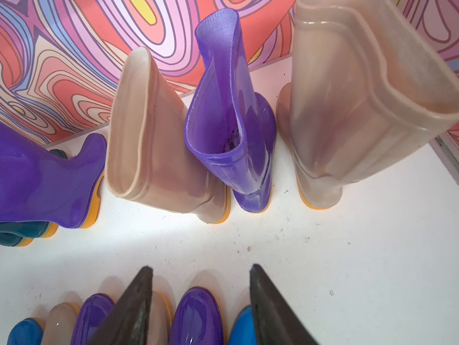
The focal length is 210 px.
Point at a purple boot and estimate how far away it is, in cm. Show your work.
Pixel: (196, 328)
Opposite edges: (174, 316), (220, 316)
Size in pixels = 220 - 174 = 46 px
Physical size: about 7.0 cm
Distance = focal length * physical size / size in pixels = 210 * 7.0 / 46 = 32.0 cm
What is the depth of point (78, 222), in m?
0.473
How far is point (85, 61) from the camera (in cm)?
52.0
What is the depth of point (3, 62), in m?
0.502
